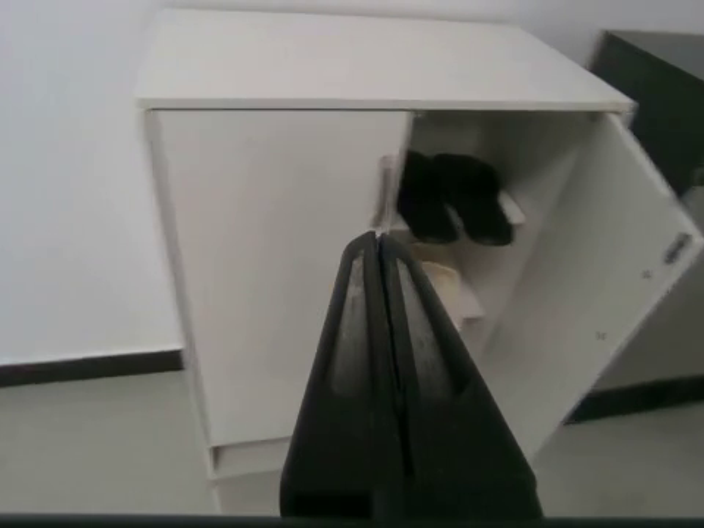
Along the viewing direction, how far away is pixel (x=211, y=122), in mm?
439 mm
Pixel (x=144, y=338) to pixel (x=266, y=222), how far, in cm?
65.7 cm
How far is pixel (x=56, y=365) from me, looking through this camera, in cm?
102.8 cm
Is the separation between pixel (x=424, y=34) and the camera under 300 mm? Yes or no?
no
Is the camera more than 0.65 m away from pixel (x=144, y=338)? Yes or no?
yes
